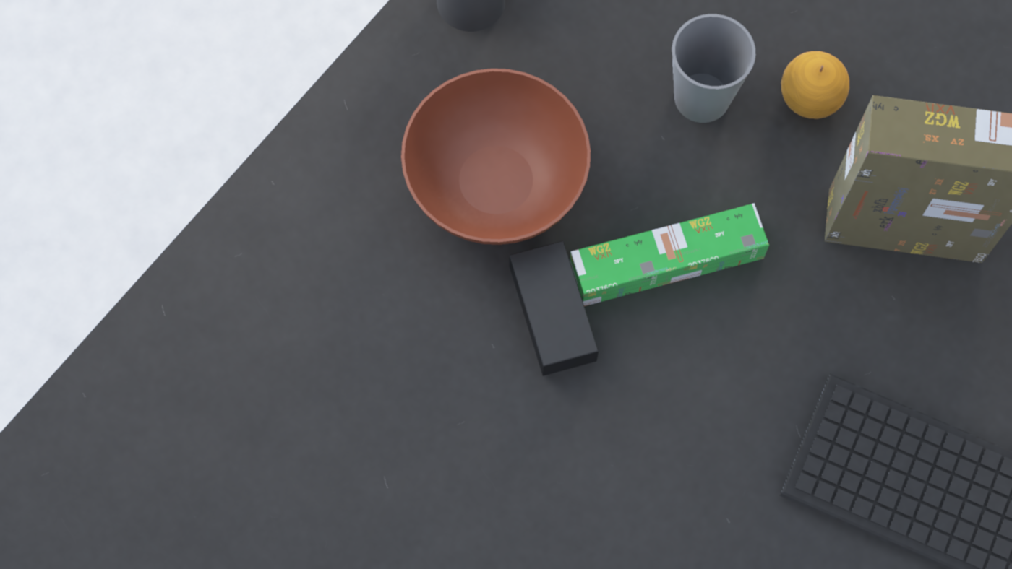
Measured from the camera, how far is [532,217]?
5.730 feet

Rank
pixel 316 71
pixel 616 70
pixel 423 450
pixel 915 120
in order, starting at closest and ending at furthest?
pixel 915 120, pixel 423 450, pixel 616 70, pixel 316 71

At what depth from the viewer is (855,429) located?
1671 millimetres

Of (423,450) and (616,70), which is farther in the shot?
(616,70)

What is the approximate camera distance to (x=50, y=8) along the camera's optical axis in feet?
9.519

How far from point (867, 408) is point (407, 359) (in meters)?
0.447

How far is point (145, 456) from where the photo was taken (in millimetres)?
1677

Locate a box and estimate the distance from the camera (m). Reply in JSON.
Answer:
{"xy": [669, 254], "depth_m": 1.706}

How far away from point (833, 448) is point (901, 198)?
0.247 meters

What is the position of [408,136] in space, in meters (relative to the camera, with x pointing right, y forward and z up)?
(-0.096, 1.719, 0.146)

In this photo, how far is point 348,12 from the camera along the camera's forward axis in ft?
9.515

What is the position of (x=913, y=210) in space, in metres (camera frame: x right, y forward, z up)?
(0.385, 1.648, 0.070)

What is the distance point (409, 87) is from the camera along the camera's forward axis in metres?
1.808

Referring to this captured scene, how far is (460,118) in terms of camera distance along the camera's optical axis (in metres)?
1.771

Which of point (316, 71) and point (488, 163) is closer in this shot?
point (488, 163)

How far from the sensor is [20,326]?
8.913ft

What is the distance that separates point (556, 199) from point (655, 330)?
164 millimetres

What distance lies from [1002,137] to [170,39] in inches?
66.43

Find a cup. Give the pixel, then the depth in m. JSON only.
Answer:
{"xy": [710, 63], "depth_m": 1.792}
